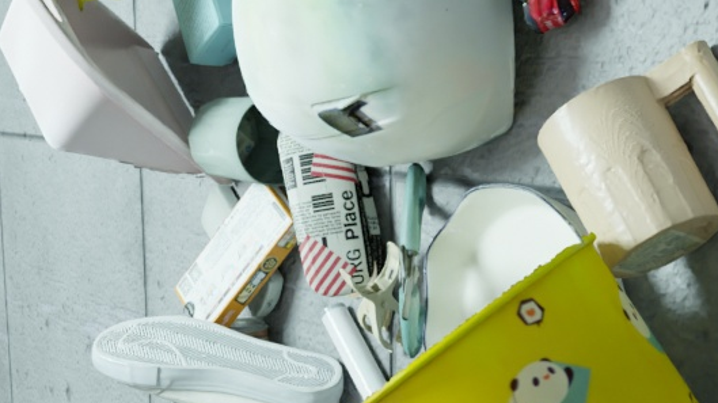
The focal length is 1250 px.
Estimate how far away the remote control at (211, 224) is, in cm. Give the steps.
Opposite edges: (214, 183), (270, 316)
Actual size parallel to the image plane ≈ 14.8 cm
Size in pixels = √((270 - 214)² + (316 - 183)²) = 144 px
Distance from the camera = focal length × actual size / size in pixels = 1250 × 14.8 / 144 = 128.5 cm
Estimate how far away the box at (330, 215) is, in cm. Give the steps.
Opposite edges: (287, 136), (324, 296)
Actual size parallel to the image plane ≈ 14.3 cm
Size in pixels = √((324 - 287)² + (296 - 136)²) = 164 px
Distance from the camera = focal length × actual size / size in pixels = 1250 × 14.3 / 164 = 109.0 cm
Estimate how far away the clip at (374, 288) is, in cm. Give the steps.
Opposite edges: (393, 242), (373, 344)
Actual size parallel to the image plane ≈ 8.9 cm
Size in pixels = √((393 - 373)² + (344 - 242)²) = 104 px
Distance from the camera = focal length × actual size / size in pixels = 1250 × 8.9 / 104 = 107.0 cm
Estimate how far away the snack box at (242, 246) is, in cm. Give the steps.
Opposite edges: (280, 195), (190, 317)
Actual size parallel to the image plane ≈ 14.9 cm
Size in pixels = √((280 - 190)² + (317 - 195)²) = 152 px
Distance from the camera = focal length × actual size / size in pixels = 1250 × 14.9 / 152 = 122.5 cm
